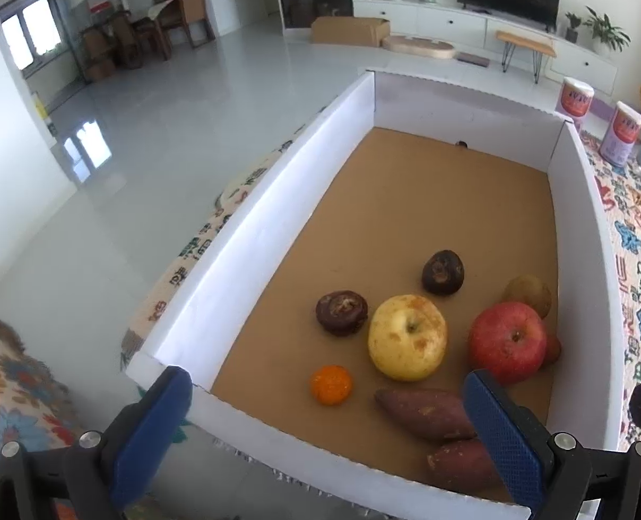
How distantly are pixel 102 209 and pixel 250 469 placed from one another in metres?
1.412

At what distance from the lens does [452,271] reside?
28.2 centimetres

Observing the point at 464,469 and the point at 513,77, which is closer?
the point at 464,469

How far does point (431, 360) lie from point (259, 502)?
702 mm

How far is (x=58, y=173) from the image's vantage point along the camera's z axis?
131.4 centimetres

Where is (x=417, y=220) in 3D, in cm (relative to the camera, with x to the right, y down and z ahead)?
(10.9, -4.5, 35.9)

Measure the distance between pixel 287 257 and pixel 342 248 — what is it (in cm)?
5.9

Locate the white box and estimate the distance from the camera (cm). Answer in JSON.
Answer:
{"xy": [245, 231], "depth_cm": 25.3}

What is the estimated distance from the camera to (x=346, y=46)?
7.843 feet

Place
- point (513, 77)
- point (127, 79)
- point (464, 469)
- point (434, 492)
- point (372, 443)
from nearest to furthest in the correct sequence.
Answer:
point (434, 492) < point (464, 469) < point (372, 443) < point (513, 77) < point (127, 79)

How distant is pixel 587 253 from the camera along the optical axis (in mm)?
227

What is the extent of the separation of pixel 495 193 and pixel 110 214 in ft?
5.245

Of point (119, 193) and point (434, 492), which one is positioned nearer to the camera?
point (434, 492)

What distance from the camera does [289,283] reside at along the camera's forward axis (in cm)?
32.4

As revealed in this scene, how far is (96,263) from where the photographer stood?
3.862 feet

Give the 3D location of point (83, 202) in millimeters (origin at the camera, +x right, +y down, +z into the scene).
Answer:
(-1315, -336, 1457)

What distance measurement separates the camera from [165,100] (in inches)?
84.61

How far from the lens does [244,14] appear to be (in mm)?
3438
